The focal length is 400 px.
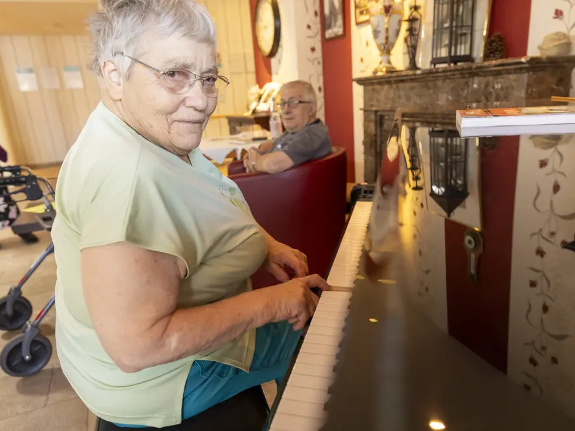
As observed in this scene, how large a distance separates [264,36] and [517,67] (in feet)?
12.7

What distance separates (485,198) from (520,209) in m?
0.09

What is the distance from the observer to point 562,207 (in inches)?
34.8

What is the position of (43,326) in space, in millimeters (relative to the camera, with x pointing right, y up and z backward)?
(-1284, -584, -2156)

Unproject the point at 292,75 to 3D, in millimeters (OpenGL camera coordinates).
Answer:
(52, 1585, -4559)

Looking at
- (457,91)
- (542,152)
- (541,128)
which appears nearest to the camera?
(541,128)

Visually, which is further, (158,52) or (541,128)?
(541,128)

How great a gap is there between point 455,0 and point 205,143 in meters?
2.13

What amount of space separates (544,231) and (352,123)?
334 cm

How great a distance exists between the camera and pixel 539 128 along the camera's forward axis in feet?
2.72

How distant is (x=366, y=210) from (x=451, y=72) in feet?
5.26

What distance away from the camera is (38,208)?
244cm

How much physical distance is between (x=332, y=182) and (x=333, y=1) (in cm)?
268

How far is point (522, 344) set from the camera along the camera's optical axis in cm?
57

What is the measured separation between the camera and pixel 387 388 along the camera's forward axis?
429 mm

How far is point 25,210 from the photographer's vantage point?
237 cm

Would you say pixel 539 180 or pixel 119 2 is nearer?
pixel 119 2

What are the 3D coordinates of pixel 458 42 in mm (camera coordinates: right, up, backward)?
(1052, 1060, -2451)

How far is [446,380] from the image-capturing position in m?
0.45

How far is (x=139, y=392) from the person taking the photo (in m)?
0.75

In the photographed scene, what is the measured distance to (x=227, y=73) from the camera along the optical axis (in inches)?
233

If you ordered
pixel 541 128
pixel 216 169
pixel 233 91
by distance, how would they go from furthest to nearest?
pixel 233 91 > pixel 216 169 > pixel 541 128

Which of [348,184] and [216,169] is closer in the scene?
[216,169]
